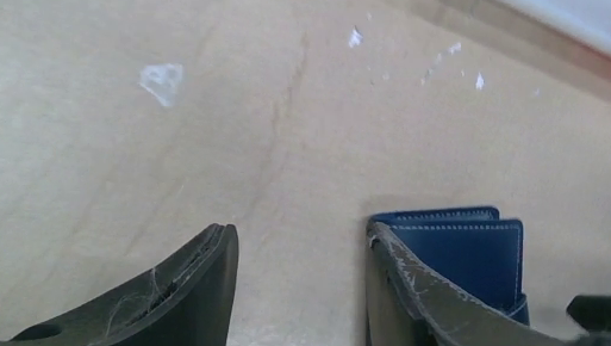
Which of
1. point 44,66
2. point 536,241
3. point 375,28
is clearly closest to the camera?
point 44,66

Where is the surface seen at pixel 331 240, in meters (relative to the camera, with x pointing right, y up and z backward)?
(0.012, -0.029, -0.227)

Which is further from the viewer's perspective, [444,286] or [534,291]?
[534,291]

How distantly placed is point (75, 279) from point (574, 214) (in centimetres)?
25.0

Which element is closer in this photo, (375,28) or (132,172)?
(132,172)

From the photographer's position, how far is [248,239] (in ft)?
0.70

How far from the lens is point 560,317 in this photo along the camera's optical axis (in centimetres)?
27.9

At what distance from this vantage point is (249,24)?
0.682 feet

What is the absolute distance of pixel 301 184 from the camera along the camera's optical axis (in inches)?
8.67

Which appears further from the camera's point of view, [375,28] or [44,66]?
[375,28]

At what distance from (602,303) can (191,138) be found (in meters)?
0.20

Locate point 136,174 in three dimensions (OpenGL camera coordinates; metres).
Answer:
(-0.064, 0.000, -0.196)

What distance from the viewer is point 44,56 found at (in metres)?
0.18

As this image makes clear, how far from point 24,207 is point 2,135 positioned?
26 mm

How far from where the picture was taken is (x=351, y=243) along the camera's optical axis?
0.756 feet

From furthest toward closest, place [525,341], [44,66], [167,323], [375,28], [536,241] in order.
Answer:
[536,241] → [375,28] → [44,66] → [167,323] → [525,341]

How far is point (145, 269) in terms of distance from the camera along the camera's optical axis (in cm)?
20.0

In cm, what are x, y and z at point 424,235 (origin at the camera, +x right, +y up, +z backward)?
(5.4, -2.8, -23.2)

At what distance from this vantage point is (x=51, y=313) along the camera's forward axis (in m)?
0.19

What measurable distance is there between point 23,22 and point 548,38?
245 millimetres

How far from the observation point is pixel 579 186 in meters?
0.28

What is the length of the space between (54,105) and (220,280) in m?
0.10

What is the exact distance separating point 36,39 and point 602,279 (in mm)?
306
